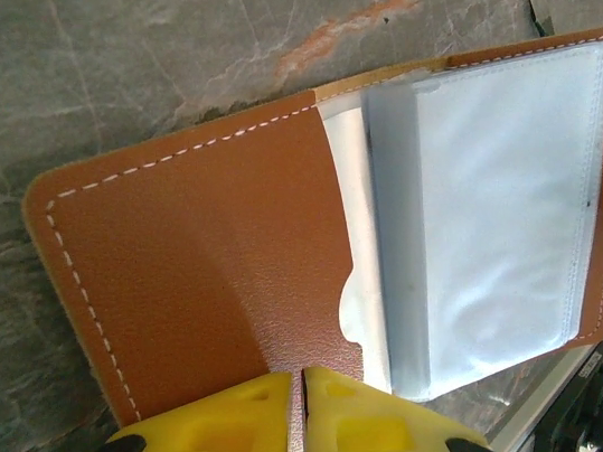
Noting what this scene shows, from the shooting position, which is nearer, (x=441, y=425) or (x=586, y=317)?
(x=441, y=425)

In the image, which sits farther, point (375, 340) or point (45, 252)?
point (375, 340)

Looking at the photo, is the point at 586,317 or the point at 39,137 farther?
the point at 586,317

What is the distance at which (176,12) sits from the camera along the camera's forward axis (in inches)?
2.83

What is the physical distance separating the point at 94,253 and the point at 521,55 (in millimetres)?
104

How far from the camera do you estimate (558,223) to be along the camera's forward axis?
12.3 centimetres

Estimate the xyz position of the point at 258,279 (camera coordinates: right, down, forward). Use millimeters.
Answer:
(-8, 10, 83)

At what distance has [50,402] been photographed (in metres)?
0.070

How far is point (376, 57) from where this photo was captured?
108 millimetres

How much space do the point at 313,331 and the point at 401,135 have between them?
48mm

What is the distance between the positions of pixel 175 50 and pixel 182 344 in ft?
0.163

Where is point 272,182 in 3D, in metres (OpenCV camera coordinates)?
(-0.005, -0.008, 0.081)

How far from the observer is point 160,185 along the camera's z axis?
0.069 metres

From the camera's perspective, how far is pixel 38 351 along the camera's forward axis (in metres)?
0.067

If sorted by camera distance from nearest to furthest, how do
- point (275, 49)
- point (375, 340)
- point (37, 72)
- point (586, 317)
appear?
point (37, 72) < point (275, 49) < point (375, 340) < point (586, 317)

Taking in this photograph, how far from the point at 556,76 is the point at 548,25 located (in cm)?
8.2

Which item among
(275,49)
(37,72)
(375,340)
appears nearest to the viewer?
(37,72)

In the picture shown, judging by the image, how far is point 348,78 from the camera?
0.098m

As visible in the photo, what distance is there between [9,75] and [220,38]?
35 mm

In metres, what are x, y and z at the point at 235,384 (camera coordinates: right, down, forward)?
(-0.013, 0.030, 0.083)

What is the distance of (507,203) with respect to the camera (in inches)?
4.49

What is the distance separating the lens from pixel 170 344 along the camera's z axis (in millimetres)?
74

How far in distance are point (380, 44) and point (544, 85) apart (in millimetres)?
41
